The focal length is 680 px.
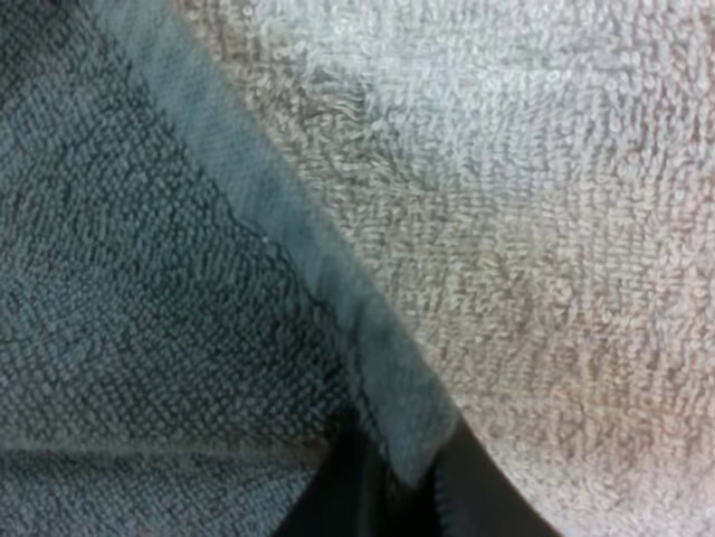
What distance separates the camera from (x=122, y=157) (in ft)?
0.433

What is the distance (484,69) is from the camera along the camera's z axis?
4.81 inches

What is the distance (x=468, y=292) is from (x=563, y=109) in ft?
0.126

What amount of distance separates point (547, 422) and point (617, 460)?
0.053ft

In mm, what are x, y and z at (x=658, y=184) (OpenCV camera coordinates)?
(53, -17, 124)

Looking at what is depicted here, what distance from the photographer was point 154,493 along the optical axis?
0.474ft

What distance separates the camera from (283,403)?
0.457 ft

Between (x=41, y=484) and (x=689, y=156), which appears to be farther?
(x=41, y=484)

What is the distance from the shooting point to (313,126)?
0.130 m

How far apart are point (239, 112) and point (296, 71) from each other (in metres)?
0.013

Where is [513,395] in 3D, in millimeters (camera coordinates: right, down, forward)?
(30, 24, 140)

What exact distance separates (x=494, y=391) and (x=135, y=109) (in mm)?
90

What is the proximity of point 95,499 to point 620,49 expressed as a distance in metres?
0.136

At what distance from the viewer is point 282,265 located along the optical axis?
0.133 metres

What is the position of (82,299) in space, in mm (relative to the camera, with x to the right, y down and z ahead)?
(-57, 4, 138)

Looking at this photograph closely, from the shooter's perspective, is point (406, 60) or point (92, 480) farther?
point (92, 480)

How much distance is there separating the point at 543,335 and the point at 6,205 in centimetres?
10.9

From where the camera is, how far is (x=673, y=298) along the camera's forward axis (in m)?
0.129

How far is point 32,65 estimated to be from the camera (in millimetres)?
129

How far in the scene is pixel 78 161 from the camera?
13.3 centimetres
